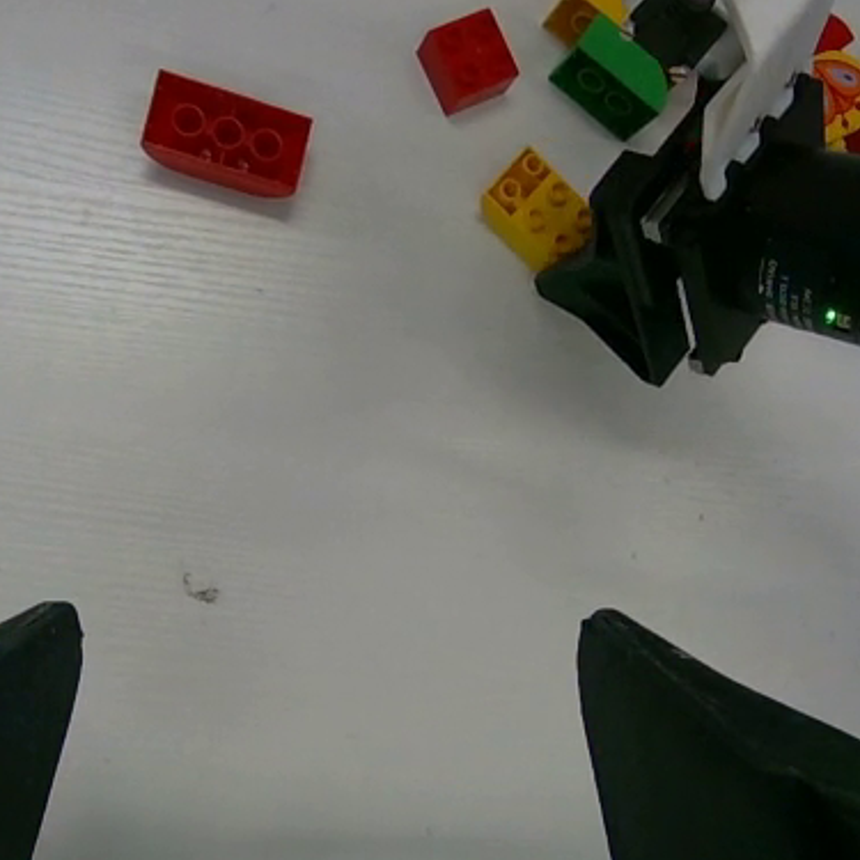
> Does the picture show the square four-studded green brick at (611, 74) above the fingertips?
Yes.
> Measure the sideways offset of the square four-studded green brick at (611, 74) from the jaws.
Right: 0.113 m.
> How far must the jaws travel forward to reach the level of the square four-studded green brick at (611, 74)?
About 0.309 m.
